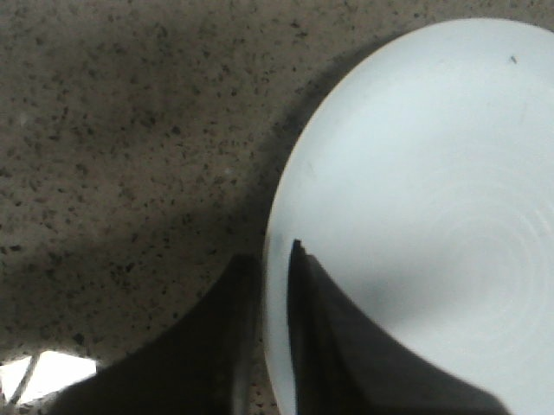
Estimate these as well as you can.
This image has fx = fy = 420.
Point (527, 359) sits 0.169 m from the camera.
The estimated depth of point (147, 239) from the camera is 0.137 m.
In the depth comparison of point (223, 348) and point (405, 41), the closer one is point (223, 348).
Point (223, 348) lies at a distance from point (85, 114) of about 0.096 m.
Measured point to point, point (147, 239) and point (527, 359) are 0.153 m apart.
